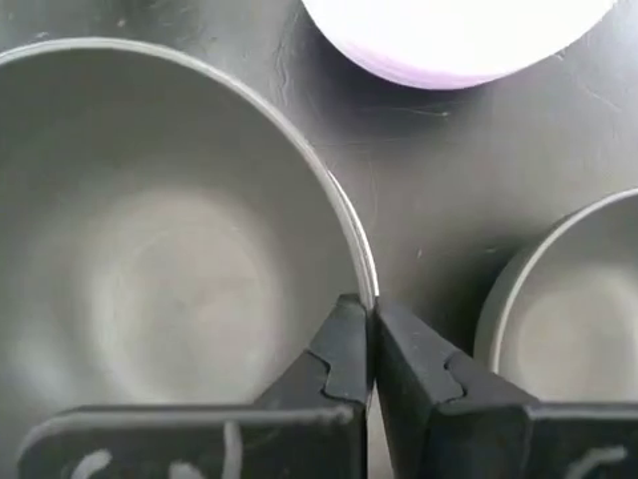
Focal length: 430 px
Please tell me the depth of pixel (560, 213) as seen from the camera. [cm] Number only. 23.6
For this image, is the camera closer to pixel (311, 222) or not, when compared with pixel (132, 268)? yes
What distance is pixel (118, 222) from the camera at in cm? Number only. 15.4
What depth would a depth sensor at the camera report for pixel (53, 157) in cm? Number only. 13.8
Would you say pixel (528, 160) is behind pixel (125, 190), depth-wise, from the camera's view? yes
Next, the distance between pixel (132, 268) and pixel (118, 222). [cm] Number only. 1.7
